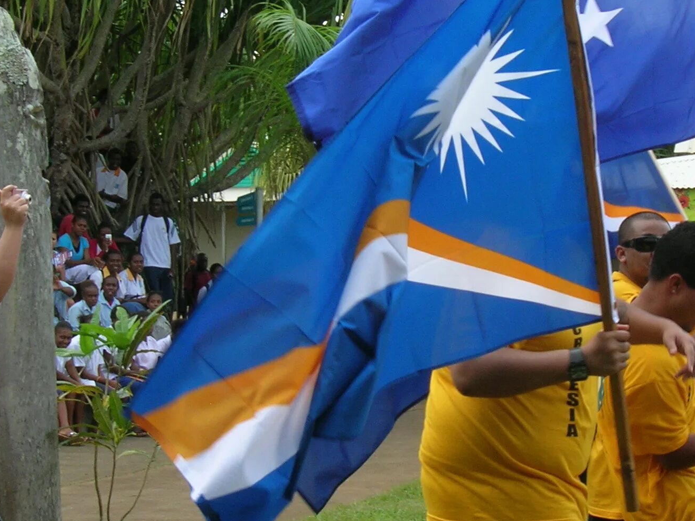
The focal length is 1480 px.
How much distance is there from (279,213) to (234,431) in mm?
588

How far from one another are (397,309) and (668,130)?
5.68 ft

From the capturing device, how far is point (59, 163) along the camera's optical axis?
18906 millimetres

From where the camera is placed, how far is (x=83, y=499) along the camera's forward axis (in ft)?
36.2

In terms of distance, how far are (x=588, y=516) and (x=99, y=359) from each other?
1136 cm

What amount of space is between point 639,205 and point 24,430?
107 inches

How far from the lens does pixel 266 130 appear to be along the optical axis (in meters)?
20.1

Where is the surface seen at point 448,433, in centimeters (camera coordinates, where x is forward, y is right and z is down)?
(391, 27, 46)

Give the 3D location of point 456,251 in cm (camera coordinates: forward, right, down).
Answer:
(379, 28, -2)

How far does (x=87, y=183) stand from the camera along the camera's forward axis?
1978 cm

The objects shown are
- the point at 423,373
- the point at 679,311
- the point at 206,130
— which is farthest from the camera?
the point at 206,130

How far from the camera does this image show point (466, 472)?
3850 mm

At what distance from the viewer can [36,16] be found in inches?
682

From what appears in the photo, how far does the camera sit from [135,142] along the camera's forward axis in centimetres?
2048

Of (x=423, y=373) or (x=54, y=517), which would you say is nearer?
(x=423, y=373)

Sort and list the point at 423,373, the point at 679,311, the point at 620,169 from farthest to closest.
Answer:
1. the point at 620,169
2. the point at 679,311
3. the point at 423,373

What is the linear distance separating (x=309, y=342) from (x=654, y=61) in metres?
1.96

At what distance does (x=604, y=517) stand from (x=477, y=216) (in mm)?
1756

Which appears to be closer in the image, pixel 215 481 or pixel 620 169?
pixel 215 481

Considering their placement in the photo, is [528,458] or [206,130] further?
[206,130]

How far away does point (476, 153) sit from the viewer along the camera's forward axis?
391 centimetres

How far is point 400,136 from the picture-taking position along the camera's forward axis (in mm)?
3966

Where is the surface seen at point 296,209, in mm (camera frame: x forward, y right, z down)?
(3938, -136, -135)
